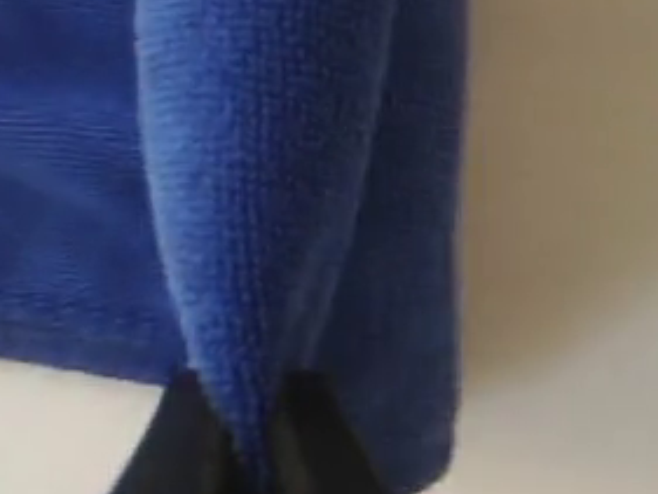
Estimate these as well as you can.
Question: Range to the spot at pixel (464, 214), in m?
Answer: Roughly 0.192 metres from the viewpoint.

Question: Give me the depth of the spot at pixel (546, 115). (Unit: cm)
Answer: 19.1 centimetres, roughly.

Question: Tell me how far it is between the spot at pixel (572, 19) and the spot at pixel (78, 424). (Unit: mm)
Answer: Estimated: 109 millimetres.

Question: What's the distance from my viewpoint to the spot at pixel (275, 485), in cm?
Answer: Maybe 9.5 centimetres.

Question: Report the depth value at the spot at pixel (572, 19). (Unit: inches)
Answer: It's 7.5 inches away.

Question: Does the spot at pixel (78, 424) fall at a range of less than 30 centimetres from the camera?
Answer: Yes

